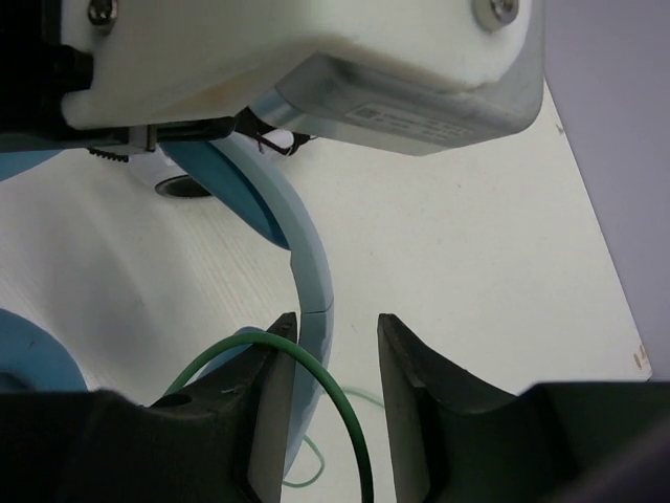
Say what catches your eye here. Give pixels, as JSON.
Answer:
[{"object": "thin green cable", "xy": [320, 373]}]

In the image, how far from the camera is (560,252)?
1.899 feet

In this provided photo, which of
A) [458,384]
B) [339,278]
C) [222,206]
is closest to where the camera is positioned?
[458,384]

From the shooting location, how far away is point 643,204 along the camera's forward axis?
55.7 cm

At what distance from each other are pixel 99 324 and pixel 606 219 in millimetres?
663

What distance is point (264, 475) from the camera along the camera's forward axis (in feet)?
0.29

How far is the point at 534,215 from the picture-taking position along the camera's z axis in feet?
1.82

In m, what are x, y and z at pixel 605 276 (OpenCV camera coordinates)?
(0.406, 0.033, 0.624)

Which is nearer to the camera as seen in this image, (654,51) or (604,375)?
(654,51)

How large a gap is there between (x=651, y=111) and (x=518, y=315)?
11.60 inches

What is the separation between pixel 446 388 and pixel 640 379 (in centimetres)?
77.3

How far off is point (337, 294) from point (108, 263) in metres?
0.21

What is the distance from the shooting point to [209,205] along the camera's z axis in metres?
0.37

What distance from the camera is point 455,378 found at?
8.6cm

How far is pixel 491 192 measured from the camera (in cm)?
52.1

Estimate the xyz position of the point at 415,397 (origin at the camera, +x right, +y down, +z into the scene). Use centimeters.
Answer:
(1.4, 2.7, 7.9)

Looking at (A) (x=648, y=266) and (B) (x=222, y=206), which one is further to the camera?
(A) (x=648, y=266)

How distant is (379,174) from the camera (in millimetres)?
449
